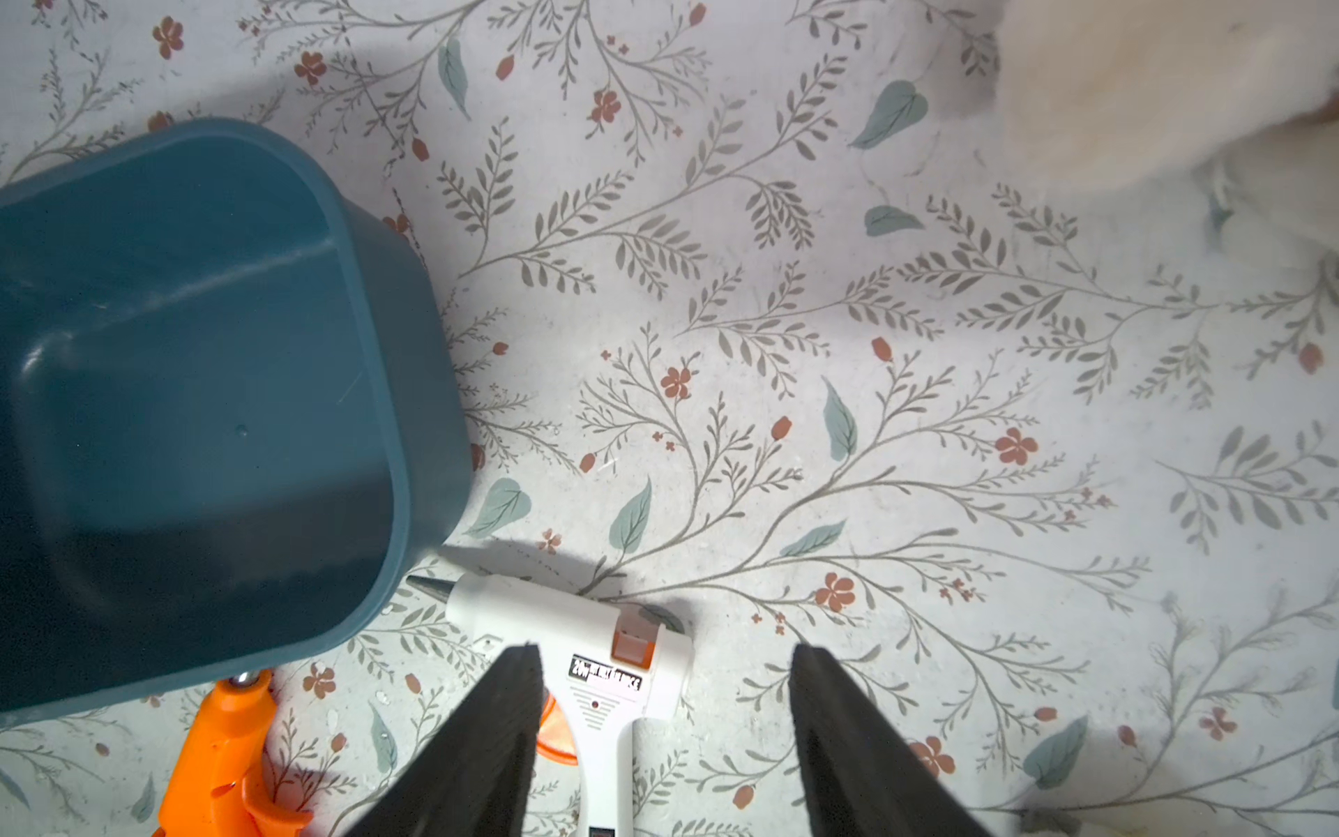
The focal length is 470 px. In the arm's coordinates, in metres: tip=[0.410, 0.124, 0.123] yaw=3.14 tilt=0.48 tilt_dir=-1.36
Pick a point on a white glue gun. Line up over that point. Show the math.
White glue gun: at (616, 660)
Where the gripper would land: (693, 535)
Offset right in the image: about -0.030 m
Offset up in the image: about -0.042 m
Image right, in the arm's axes = (cos(yaw), sin(yaw)) = (cos(3.14), sin(3.14)) = (-1.000, 0.002)
Image up, in the arm's axes = (-sin(yaw), cos(yaw)) = (-0.002, -1.000)
Move = offset right * image right + offset up * image up = -0.030 * (-1.000, 0.002) + (-0.042) * (-0.002, -1.000) = (0.030, 0.042) m
New position = tip + move = (0.410, 0.124) + (0.030, 0.042) = (0.440, 0.166) m
Distance to move = sqrt(0.030^2 + 0.042^2) = 0.052 m
Lined up before moving (within 0.02 m)? 0.052 >= 0.02, so no
